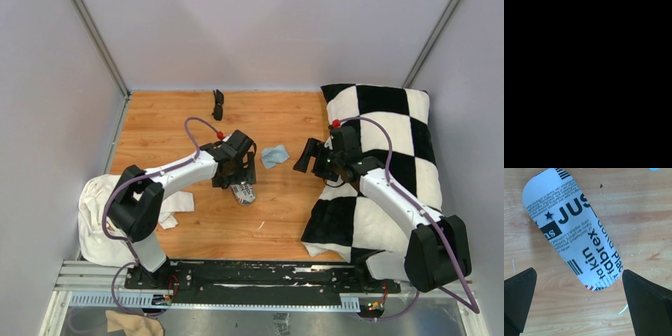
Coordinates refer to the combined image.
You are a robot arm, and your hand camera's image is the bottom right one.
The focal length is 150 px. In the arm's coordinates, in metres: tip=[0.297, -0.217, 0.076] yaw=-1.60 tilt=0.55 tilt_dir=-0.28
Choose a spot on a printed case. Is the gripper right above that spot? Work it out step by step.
Printed case: at (573, 228)
Spot straight below the gripper: (575, 260)
Error right in the image ≈ -0.003 m
Error up in the image ≈ 0.037 m
Image right, in the arm's axes = (cos(yaw), sin(yaw)) = (cos(-1.60), sin(-1.60)) = (-0.029, -1.000)
Image up, in the arm's axes = (-sin(yaw), cos(yaw)) = (1.000, -0.029)
Move = error right × image right + error up × image up = -0.003 × (-0.029, -1.000) + 0.037 × (1.000, -0.029) = (0.037, 0.002) m
New position = tip + move = (0.297, -0.217) + (0.037, 0.002) = (0.334, -0.215) m
Length of the move = √(0.037² + 0.002²) = 0.037 m
Lined up (within 0.02 m)? 0.037 ≥ 0.02, so no
